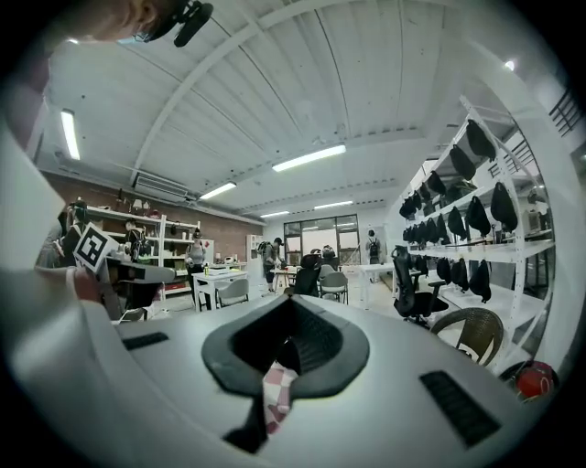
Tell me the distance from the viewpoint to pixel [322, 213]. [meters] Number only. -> 5.06
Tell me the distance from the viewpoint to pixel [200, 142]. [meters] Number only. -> 1.81
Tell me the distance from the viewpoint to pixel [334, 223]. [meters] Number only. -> 4.92
